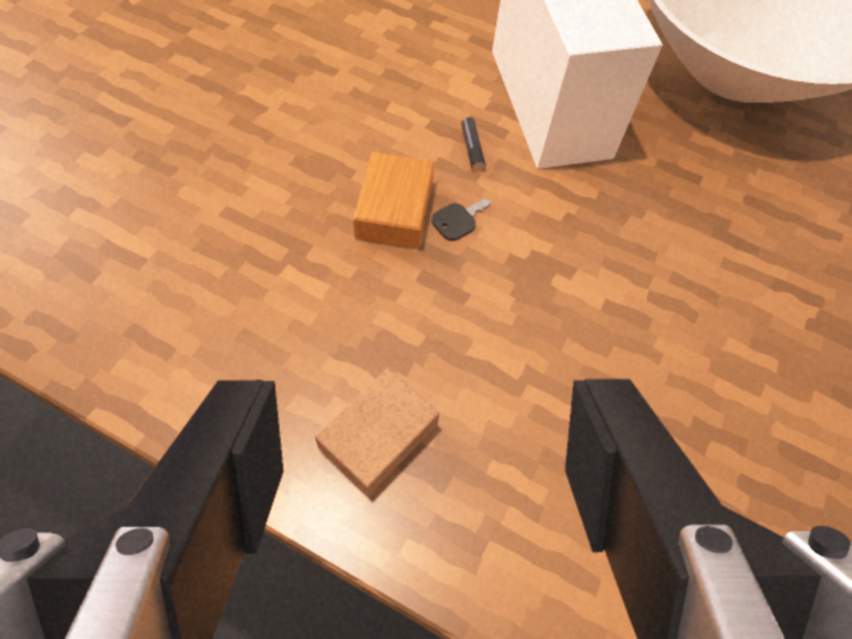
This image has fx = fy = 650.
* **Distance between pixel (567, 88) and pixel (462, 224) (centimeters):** 10.8
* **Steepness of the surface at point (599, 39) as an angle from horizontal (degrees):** 0
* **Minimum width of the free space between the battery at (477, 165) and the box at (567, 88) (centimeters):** 3.5
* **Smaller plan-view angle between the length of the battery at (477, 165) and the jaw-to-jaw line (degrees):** 82
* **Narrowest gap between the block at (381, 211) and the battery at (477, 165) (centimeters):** 2.9
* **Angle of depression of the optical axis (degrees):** 61
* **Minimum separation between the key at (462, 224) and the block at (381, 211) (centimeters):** 0.4
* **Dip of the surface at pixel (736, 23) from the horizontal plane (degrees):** 43
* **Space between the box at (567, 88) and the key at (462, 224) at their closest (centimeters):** 4.8
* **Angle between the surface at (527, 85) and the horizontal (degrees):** 90
